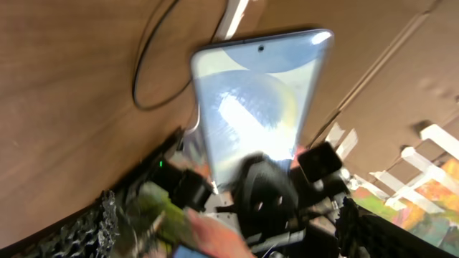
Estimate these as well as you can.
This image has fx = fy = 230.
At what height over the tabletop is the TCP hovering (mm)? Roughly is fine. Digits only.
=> 178
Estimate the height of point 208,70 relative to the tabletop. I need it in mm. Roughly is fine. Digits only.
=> 135
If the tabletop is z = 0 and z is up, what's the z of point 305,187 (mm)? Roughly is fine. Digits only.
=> 254
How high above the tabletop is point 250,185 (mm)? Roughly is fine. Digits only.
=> 195
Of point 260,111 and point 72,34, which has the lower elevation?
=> point 72,34
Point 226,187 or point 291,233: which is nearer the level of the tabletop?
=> point 226,187
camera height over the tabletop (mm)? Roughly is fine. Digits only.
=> 167
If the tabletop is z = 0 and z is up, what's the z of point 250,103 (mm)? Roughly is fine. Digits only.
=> 160
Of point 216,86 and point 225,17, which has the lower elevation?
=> point 225,17
